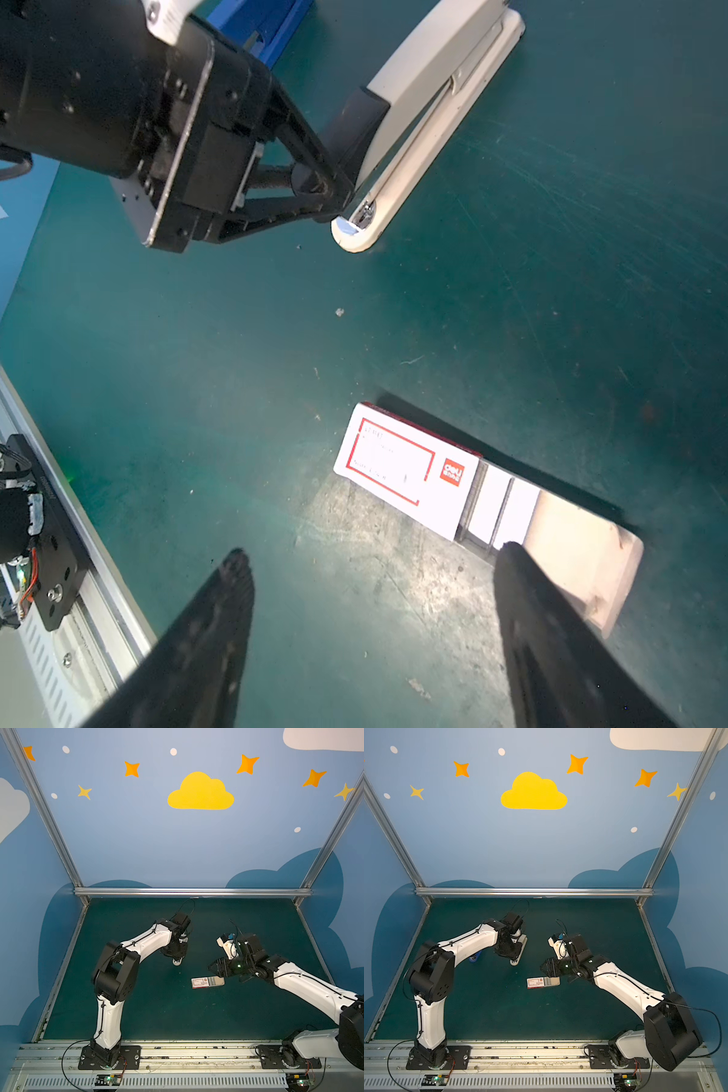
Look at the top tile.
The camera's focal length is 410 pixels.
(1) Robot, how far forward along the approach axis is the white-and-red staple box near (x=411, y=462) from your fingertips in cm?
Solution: 9.4cm
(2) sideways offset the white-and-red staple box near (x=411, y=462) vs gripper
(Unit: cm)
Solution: right by 2.6cm
